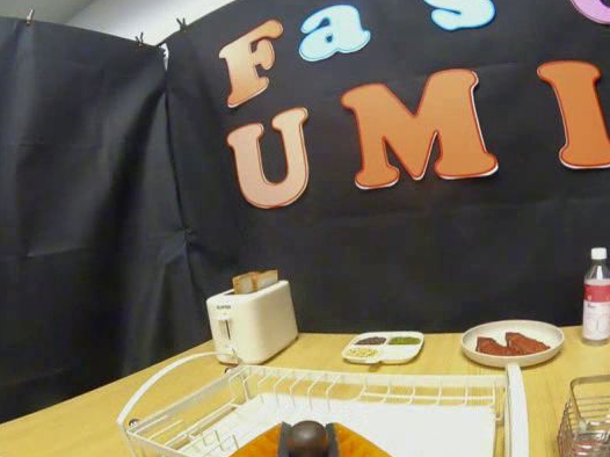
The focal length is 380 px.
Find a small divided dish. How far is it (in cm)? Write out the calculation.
Location: (383, 348)
Endpoints: (343, 348), (421, 348)
Apparent span = 421 - 343 = 78 px
True span ~ 15.5 cm
Distance = focal length * true span / apparent span = 380 * 15.5 / 78 = 75.5 cm
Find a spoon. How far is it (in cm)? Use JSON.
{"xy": [307, 442], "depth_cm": 11.8}
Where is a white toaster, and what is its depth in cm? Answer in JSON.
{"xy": [251, 318], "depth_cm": 71.8}
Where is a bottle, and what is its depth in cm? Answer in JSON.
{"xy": [598, 297], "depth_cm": 52.0}
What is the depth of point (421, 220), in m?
0.88
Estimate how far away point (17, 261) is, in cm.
83.9
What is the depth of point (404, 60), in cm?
84.1
